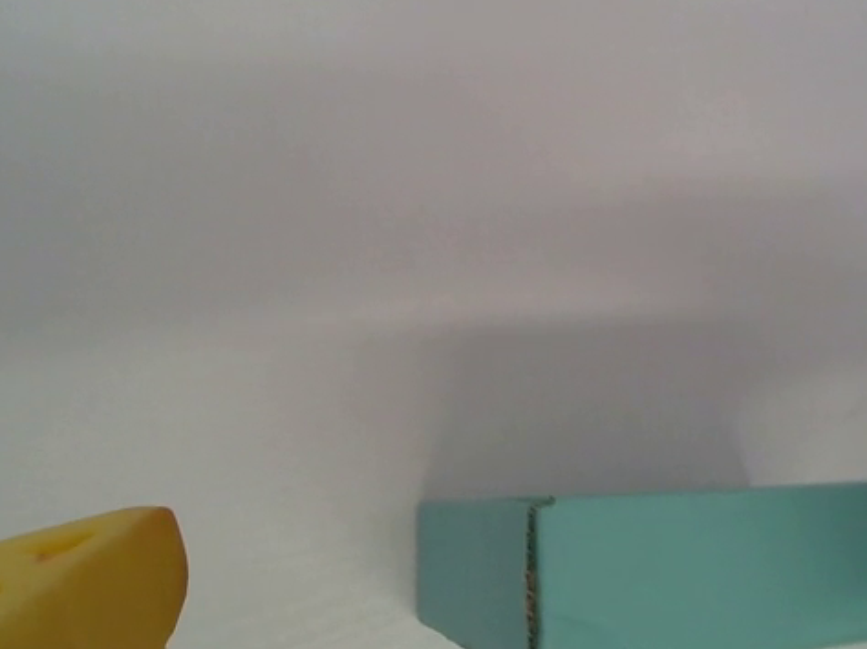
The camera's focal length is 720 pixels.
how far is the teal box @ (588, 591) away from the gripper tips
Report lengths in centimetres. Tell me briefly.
The Euclidean distance from the gripper fingertips to the teal box @ (588, 591) is 8.3 centimetres.

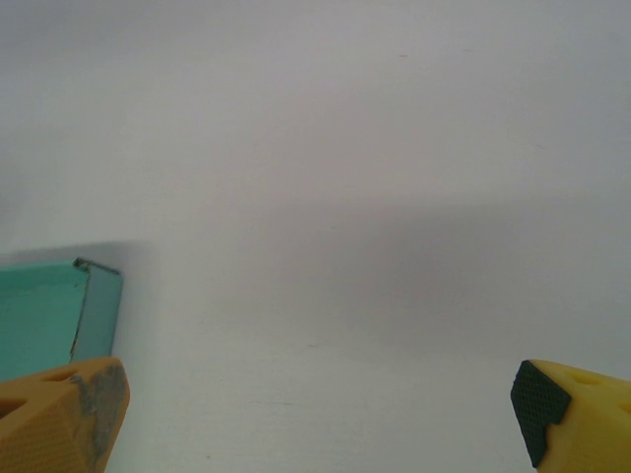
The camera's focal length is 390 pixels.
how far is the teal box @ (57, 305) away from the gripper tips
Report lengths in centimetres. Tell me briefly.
The Euclidean distance from the gripper fingertips to the teal box @ (57, 305) is 25.9 centimetres.

